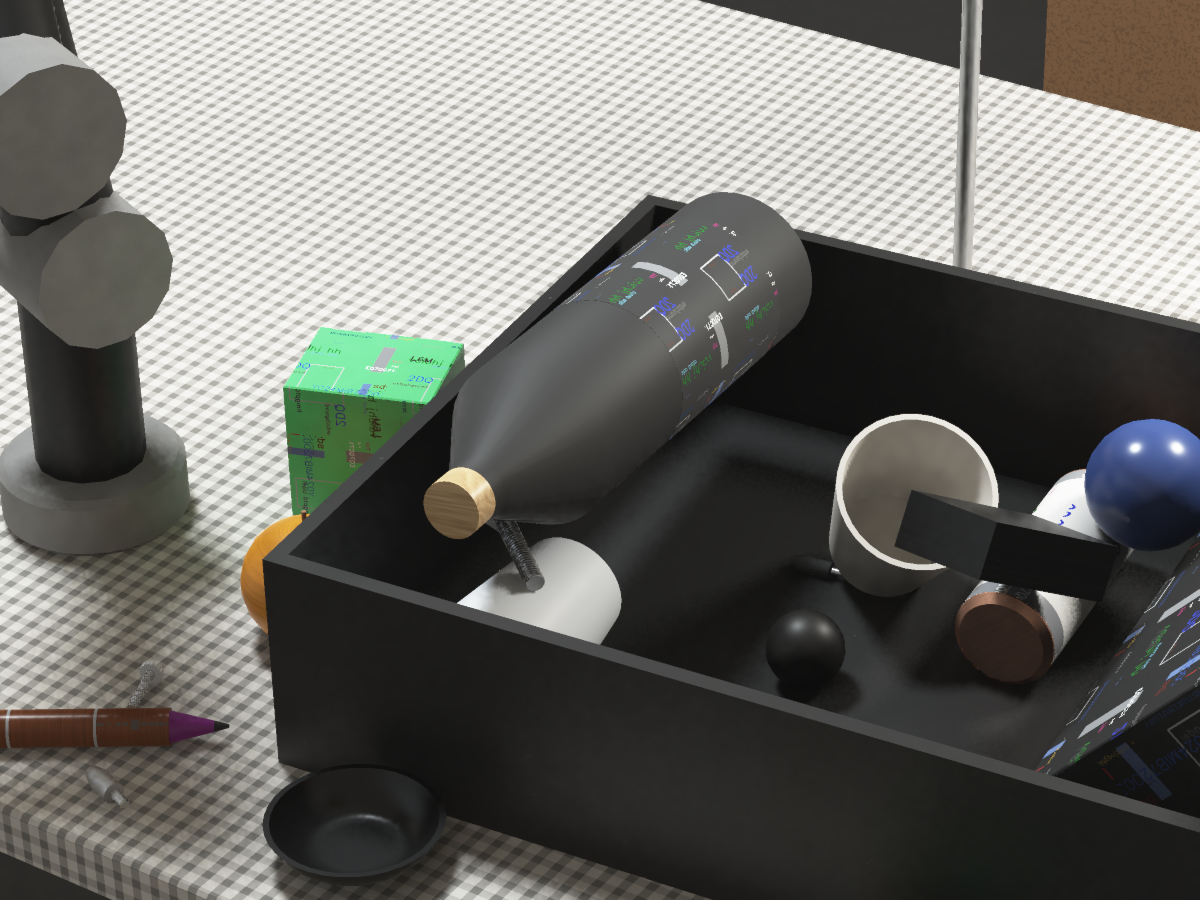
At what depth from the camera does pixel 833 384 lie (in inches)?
81.00

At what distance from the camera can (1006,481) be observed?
2028 mm

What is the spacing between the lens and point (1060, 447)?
6.580 ft

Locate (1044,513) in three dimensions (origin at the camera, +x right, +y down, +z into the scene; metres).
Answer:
(0.227, 0.032, 1.910)

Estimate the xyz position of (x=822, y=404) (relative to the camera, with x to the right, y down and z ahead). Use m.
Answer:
(0.123, -0.025, 2.068)

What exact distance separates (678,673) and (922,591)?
290 mm

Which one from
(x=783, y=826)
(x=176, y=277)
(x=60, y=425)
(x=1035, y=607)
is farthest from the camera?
(x=176, y=277)

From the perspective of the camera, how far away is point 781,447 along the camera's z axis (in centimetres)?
206.1

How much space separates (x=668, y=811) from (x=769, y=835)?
2.03 inches

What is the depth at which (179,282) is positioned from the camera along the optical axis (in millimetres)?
2234

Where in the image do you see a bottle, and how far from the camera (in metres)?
(621,366), 1.828 metres

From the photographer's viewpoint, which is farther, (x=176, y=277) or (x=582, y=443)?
(x=176, y=277)

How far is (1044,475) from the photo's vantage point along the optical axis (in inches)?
79.52

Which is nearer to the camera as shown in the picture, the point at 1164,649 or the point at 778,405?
the point at 1164,649

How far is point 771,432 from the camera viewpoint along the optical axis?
2074mm

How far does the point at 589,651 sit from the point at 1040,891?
23.0cm

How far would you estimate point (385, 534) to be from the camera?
185.7 centimetres

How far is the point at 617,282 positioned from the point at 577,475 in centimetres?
13.4
